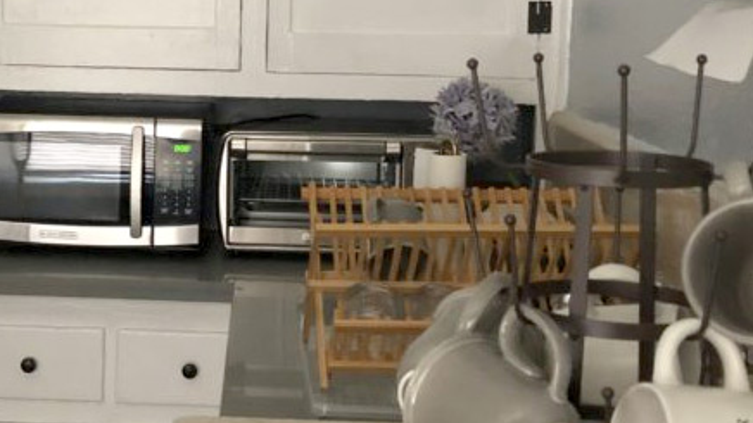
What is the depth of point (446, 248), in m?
1.771
